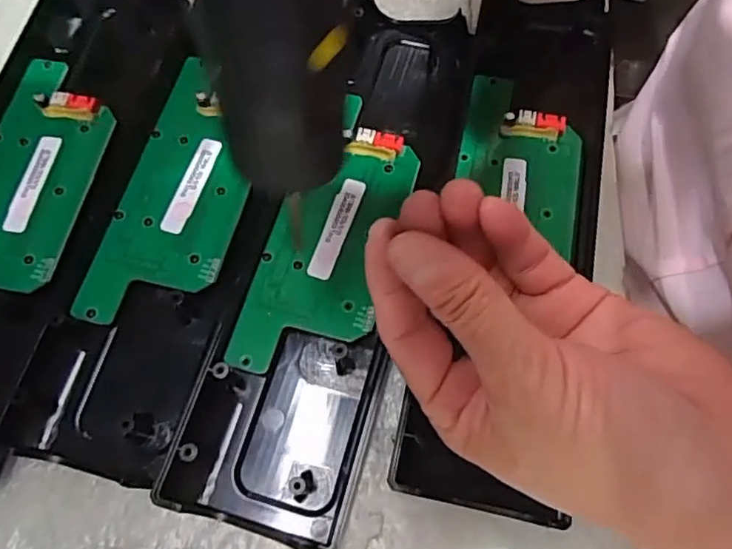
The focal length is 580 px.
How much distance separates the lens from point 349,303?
0.245 metres

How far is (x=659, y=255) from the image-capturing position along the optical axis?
9.90 inches

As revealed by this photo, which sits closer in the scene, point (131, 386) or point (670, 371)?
point (670, 371)

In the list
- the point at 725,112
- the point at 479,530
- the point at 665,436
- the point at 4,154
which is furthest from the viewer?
the point at 4,154

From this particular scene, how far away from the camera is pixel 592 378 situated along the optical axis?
0.494 ft

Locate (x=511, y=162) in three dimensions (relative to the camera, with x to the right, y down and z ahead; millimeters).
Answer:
(67, -52, 265)

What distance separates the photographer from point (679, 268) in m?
0.242

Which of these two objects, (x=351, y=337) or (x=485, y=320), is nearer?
(x=485, y=320)

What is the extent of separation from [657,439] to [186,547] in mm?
172

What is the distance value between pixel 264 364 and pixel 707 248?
7.30 inches

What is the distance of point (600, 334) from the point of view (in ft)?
0.579

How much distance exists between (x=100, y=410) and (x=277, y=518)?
0.083m

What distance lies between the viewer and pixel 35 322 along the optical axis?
24.7 centimetres

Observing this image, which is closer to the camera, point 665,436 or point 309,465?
point 665,436

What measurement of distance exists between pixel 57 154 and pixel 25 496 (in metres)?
0.149

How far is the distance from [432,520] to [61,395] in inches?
6.04

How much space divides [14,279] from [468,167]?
0.670 ft

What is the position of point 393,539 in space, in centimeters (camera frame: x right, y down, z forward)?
(1.1, 9.9, 22.4)

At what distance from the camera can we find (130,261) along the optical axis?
254 mm

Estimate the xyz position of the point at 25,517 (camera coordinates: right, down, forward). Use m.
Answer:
(-0.130, 0.093, 0.231)

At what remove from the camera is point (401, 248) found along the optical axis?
161 millimetres

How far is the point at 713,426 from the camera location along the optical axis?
0.150 metres

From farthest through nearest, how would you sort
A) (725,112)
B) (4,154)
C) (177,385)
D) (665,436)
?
(4,154)
(177,385)
(725,112)
(665,436)
